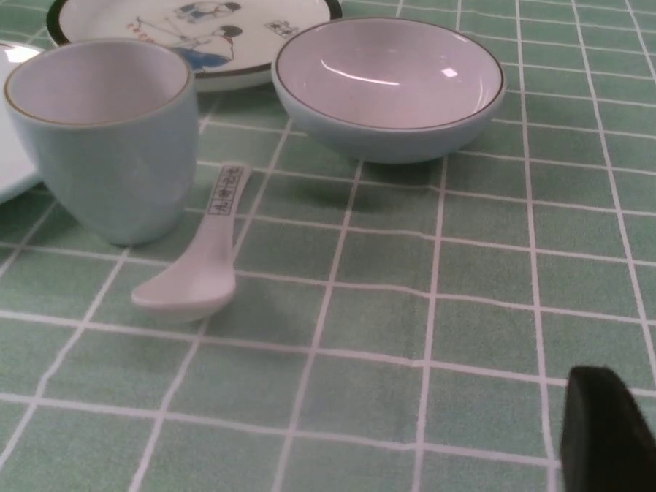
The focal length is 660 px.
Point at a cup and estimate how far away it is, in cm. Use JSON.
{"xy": [101, 96], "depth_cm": 30.4}
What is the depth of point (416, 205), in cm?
35.3
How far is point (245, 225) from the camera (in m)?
0.330
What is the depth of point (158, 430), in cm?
24.5
